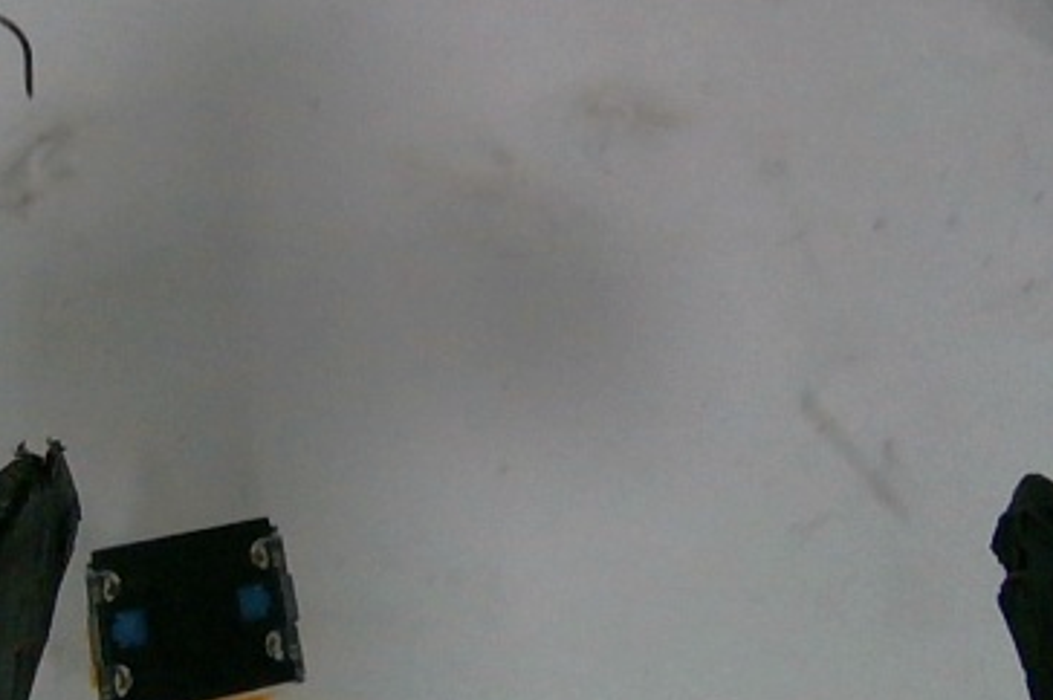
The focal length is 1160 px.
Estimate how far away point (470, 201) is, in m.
0.333
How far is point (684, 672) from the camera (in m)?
0.285
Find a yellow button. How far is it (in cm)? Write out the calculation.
Location: (189, 623)
Edges: (90, 657), (300, 615)
Apparent span = √((300 − 90)² + (657 − 615)²) = 214 px
Real span ≈ 3.7 cm
Depth = focal length × real span ÷ apparent span = 1160 × 3.7 ÷ 214 = 20.1 cm
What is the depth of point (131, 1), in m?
0.344
